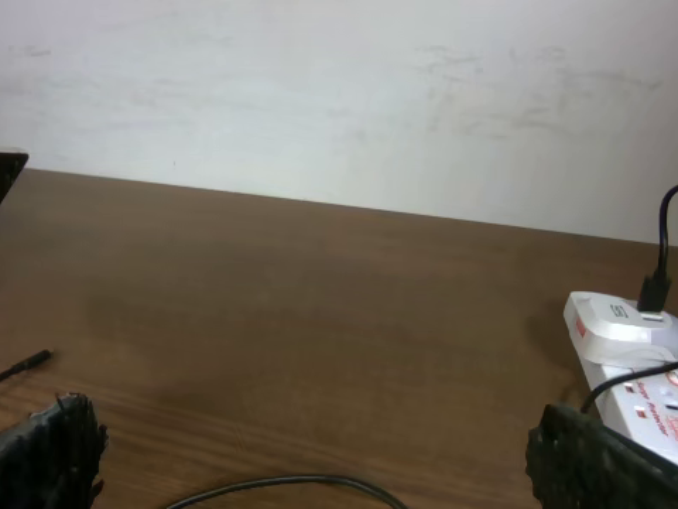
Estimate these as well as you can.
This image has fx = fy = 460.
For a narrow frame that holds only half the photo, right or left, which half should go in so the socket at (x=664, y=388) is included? right
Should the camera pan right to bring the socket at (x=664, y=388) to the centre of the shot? yes
